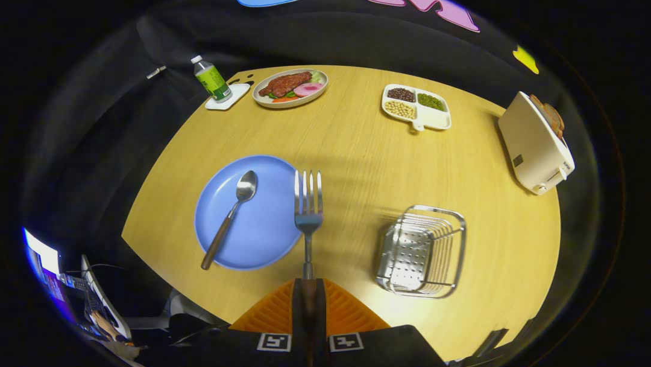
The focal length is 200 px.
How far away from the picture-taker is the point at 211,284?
0.801 ft

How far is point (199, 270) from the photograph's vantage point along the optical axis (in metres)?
0.26

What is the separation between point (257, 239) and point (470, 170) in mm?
406

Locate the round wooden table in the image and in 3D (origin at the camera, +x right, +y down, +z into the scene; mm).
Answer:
[355,142], at (57, -88, 359)

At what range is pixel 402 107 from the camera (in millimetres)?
381

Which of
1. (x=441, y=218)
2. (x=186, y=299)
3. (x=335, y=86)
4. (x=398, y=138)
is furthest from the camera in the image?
(x=186, y=299)

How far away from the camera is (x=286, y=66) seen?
612mm

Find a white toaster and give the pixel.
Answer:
(536,142)

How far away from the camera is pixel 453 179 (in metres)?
0.30

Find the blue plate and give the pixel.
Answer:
[268, 233]

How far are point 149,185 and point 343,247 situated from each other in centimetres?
53.0

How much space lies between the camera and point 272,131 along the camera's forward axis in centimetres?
40.2

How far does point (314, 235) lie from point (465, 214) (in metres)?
0.25

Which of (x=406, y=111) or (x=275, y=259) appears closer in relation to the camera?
(x=275, y=259)

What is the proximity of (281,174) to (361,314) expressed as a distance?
0.28m

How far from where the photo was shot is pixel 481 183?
289 mm

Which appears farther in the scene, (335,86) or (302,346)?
(335,86)

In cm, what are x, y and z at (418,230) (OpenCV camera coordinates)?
(13.2, 7.3, 25.1)

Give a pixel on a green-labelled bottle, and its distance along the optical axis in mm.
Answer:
(211,80), 429 mm

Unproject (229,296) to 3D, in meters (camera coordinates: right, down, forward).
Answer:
(-0.148, 0.198, 0.233)

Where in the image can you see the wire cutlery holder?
[423,251]

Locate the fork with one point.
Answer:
(308, 205)

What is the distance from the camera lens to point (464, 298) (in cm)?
19.2
